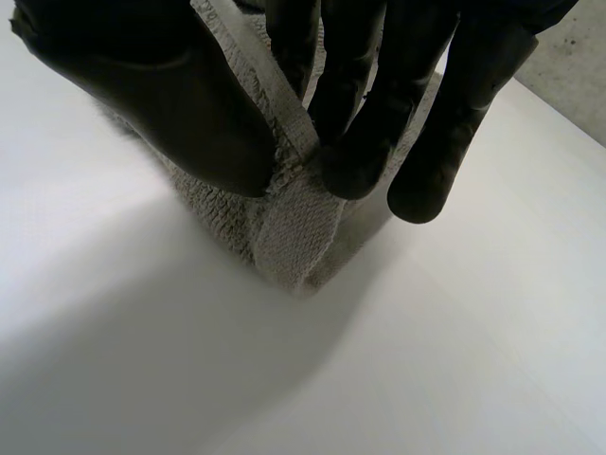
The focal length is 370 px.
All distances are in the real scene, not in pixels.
[request] Please give distance of point (x=536, y=64) from point (x=562, y=94). Reply in plain English.
[reply] It's about 6.0 cm.
[request] Please give distance of point (x=602, y=151) from point (x=559, y=69). Reply in plain English.
[reply] It's about 13.8 cm.
[request] What distance is point (x=552, y=30) from the camera at? Reply in plain English.
[reply] About 54.3 cm.
[request] Camera distance of point (x=602, y=151)? Reply in plain English.
[reply] Point (x=602, y=151) sits about 52.0 cm away.
[request] Can you tell how far point (x=562, y=94) is from the camera? Reply in plain English.
[reply] 56.1 cm.
